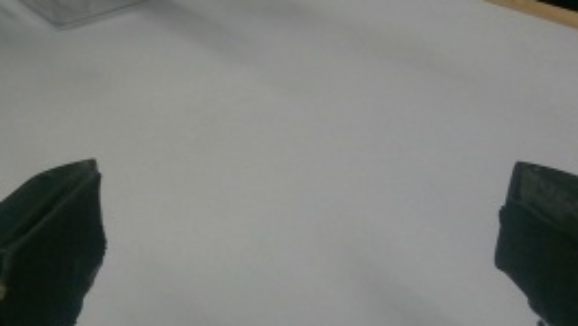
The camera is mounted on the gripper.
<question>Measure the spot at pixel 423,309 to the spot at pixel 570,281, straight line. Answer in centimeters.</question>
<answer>11.5 centimeters.</answer>
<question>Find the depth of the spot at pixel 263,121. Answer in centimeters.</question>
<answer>27.7 centimeters.</answer>
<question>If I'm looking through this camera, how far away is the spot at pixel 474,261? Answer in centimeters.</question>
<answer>20.6 centimeters.</answer>
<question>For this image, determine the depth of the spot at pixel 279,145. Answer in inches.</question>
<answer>10.3 inches.</answer>
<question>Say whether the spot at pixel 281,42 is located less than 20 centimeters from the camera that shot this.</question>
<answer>Nope.</answer>
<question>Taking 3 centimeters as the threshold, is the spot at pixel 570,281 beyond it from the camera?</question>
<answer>Yep.</answer>
